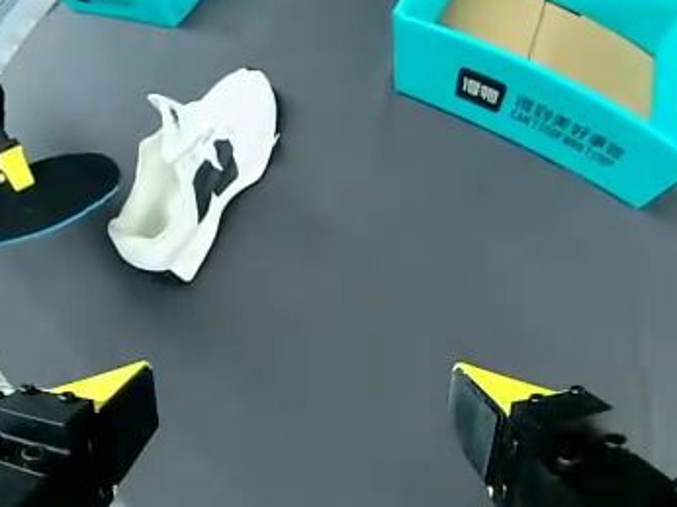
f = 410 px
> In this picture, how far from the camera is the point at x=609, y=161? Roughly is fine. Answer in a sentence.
From the viewpoint of this photo, the point at x=609, y=161 is 39 centimeters away.
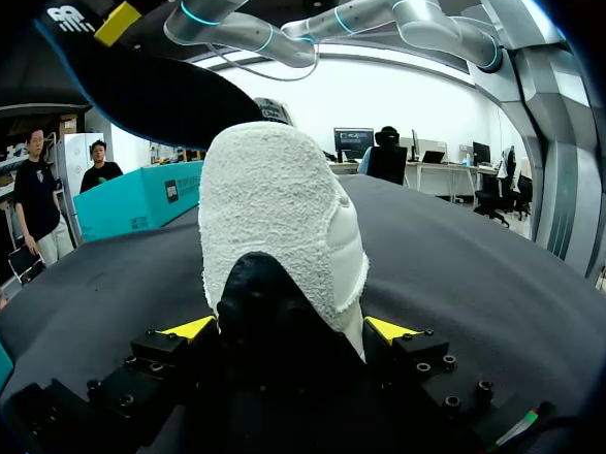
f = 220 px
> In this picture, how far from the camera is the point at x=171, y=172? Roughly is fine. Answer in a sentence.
From the viewpoint of this photo, the point at x=171, y=172 is 48 centimeters away.
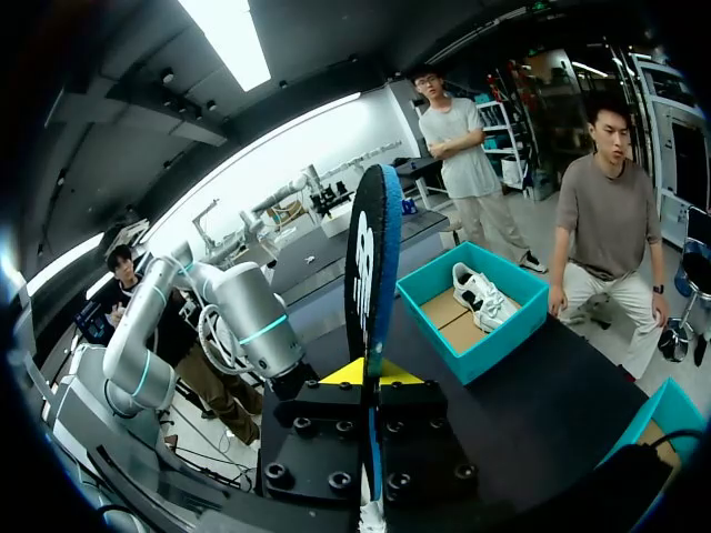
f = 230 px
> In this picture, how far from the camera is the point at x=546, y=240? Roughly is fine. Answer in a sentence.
From the viewpoint of this photo, the point at x=546, y=240 is 190 centimeters away.
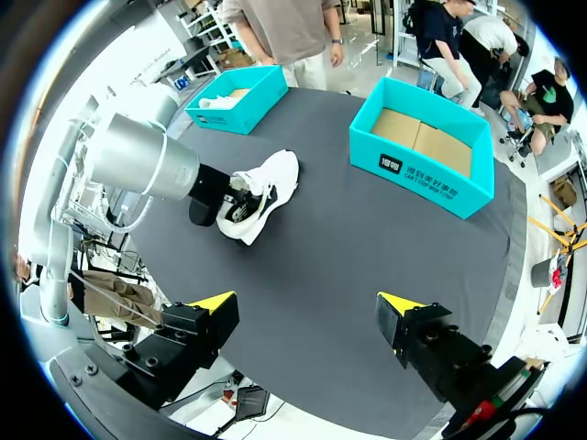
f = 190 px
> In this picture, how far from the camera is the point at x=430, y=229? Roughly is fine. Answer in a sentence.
From the viewpoint of this photo, the point at x=430, y=229 is 42 centimeters away.
